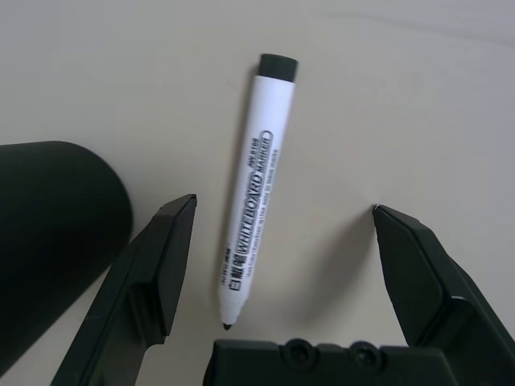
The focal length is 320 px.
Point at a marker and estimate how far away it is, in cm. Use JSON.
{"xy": [253, 193], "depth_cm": 12.2}
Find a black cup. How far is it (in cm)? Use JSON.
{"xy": [49, 224], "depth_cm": 9.8}
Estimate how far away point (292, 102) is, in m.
0.12
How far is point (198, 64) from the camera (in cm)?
12.1
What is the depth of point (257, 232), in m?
0.13
